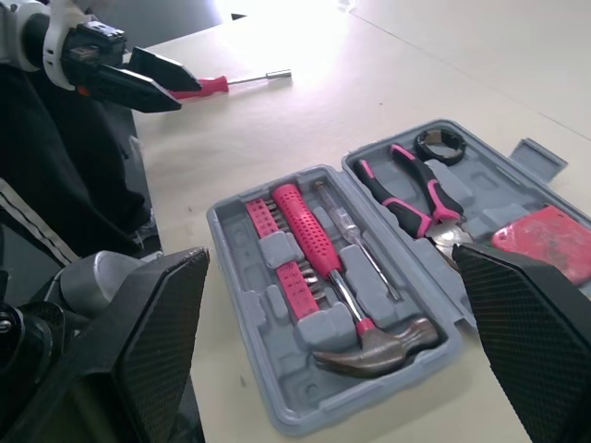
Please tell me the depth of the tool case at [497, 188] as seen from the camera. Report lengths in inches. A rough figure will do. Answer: Roughly 12in.
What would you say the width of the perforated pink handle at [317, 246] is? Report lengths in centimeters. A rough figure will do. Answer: Roughly 2cm.
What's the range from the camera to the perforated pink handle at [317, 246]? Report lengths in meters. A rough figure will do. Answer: Roughly 0.28m.
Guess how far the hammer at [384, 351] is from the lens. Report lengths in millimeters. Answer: Roughly 216mm.
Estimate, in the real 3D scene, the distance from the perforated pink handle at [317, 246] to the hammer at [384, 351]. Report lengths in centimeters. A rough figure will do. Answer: Roughly 9cm.
